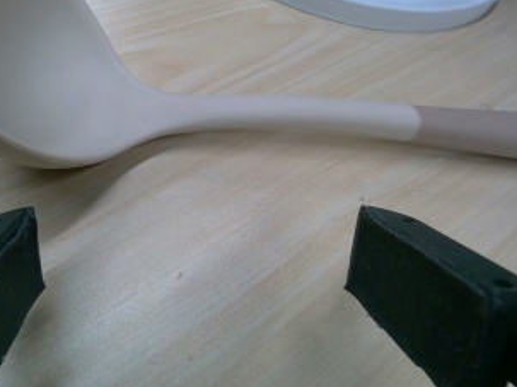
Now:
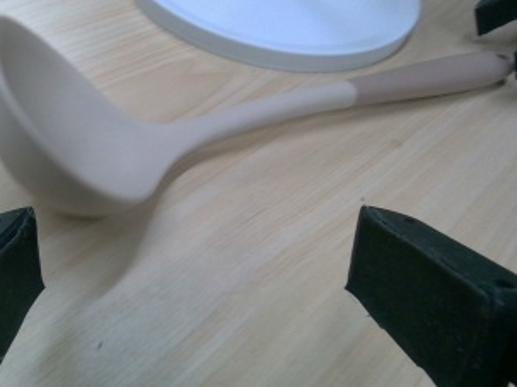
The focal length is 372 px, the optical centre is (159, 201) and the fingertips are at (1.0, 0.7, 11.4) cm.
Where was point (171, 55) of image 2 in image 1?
[243, 4]
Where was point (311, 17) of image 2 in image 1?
out of view
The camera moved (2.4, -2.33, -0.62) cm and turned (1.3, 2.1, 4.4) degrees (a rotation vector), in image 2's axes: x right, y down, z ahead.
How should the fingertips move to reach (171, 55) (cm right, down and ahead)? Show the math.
Same point in image 1: (243, 4)
Lens distortion: small
Without the rotation = (243, 4) rotated by (-1.3, -2.1, -4.4) degrees = (213, 11)
Parallax in y = 11 − 55 = -44 px
Pixels from centre = 11 − 201 = -190 px
Depth = (focal length × move down − pixels from centre × move ahead) / parallax = (372 × (-2.33) − (-190) × (-0.62)) / (-44) = (-866.76 − 117.8) / (-44) = -984.56 / (-44) = 22.4 cm
Right of the camera = (x − centre x) × depth / focal length = (171 − 159) × 22.4 / 372 = 0.7 cm
Down from the camera = (y − centre y) × depth / focal length = (55 − 201) × 22.4 / 372 = -8.8 cm
Offset = (right, down, depth) − fingertips = (0.7, -8.8, 22.4) − (1.0, 0.7, 11.4) = (-0.3, -9.5, 11.0) cm
Would the fingertips close on that exact spot? no
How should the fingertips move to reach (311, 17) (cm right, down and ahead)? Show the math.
Same point in image 1: out of view, so can't triangulate
Estimated depth ≈ 23.1 cm
Right of the camera ≈ 9.6 cm
Down from the camera ≈ -11.5 cm
Offset = (right, down, depth) − fingertips = (9.6, -11.5, 23.1) − (1.0, 0.7, 11.4) = (8.6, -12.2, 11.7) cm
Would the fingertips close on that exact spot? no
